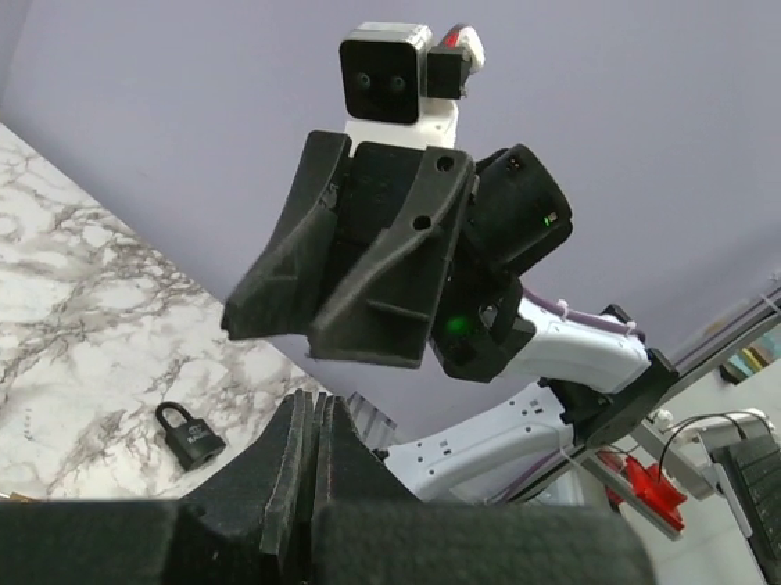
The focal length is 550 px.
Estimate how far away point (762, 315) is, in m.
0.666
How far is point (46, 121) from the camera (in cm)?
86.3
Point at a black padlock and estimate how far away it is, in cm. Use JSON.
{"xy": [190, 440], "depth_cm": 62.0}
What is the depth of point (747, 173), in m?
0.640
